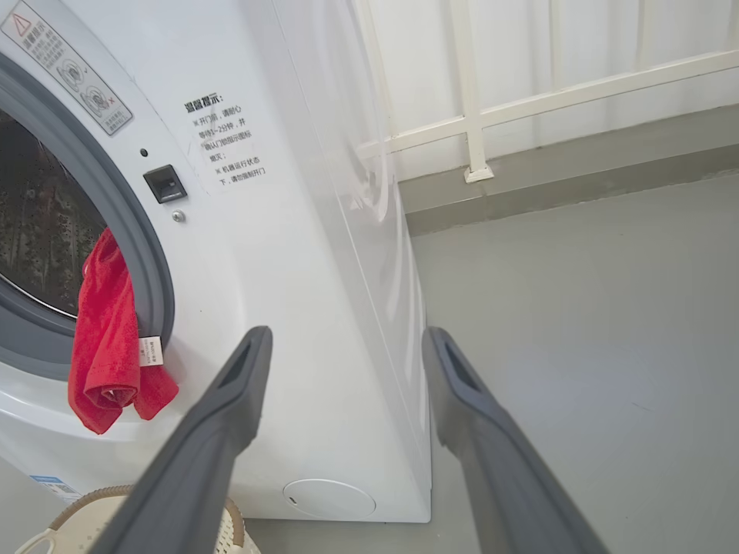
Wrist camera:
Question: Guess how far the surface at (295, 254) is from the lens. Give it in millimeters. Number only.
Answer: 212

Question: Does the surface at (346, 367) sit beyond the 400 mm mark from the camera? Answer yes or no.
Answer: No

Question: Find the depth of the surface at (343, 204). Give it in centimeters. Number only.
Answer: 24.1

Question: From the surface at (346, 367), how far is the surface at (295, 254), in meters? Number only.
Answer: 0.094

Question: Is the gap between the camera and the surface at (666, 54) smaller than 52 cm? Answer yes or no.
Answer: No

